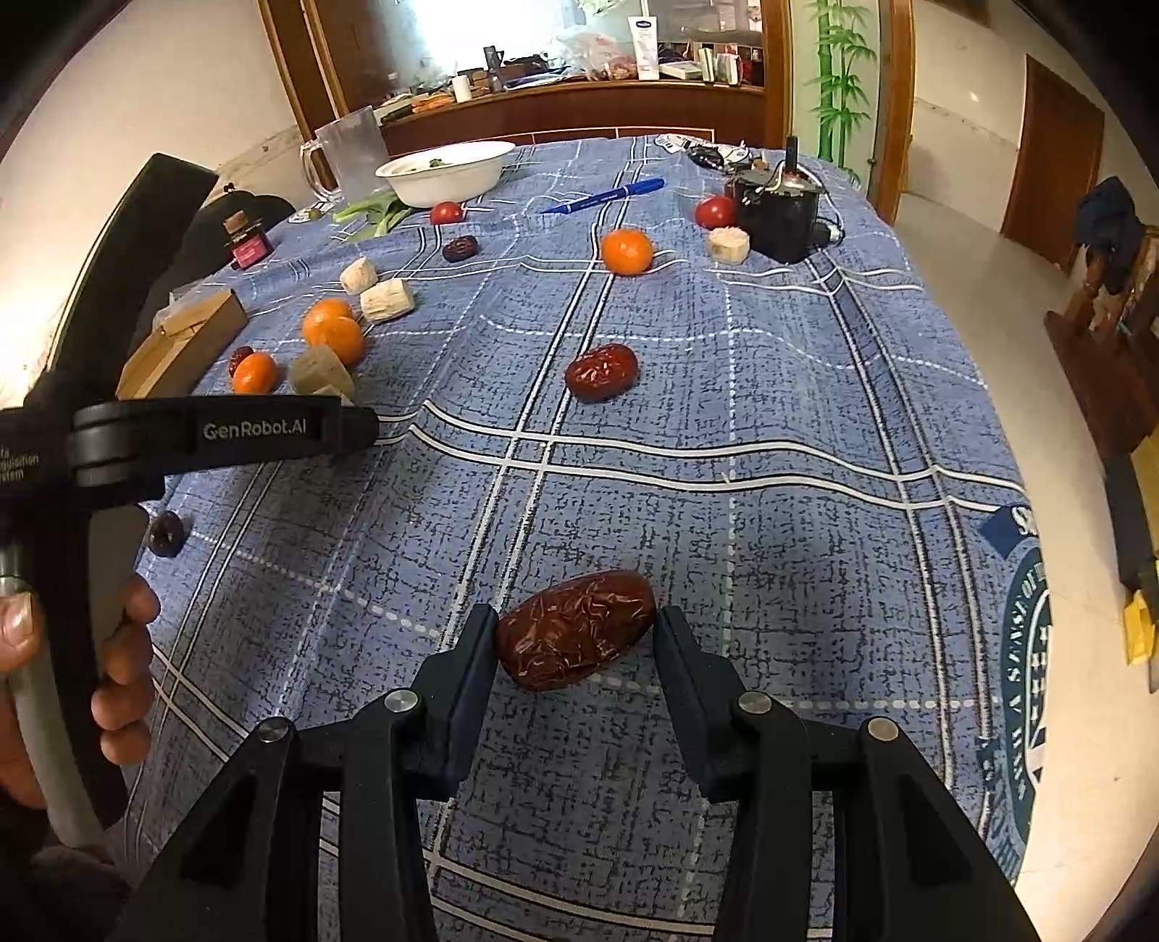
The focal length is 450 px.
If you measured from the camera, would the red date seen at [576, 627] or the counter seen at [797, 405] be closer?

the red date

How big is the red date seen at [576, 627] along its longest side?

4.3 cm

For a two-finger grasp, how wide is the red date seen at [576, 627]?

2.4 cm

